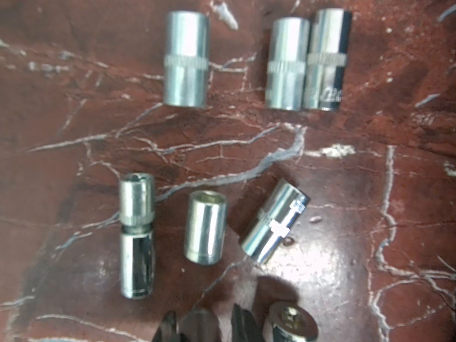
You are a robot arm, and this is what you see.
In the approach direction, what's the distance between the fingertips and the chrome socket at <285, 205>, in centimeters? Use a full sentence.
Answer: Along the gripper's pointing direction, the chrome socket at <285, 205> lies ahead of the fingertips by 1.2 cm.
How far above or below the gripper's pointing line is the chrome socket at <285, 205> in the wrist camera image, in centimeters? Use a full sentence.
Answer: Seen from the wrist camera, the chrome socket at <285, 205> sits off the gripper axis vertically, at 3.5 cm up.
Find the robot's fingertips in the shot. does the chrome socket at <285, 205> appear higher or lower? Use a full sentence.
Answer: In the shot, the chrome socket at <285, 205> appears higher than the robot's fingertips.
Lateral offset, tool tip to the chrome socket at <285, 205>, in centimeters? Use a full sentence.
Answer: For the fingers to line up with the chrome socket at <285, 205>, the hand should shift 2.4 cm right.
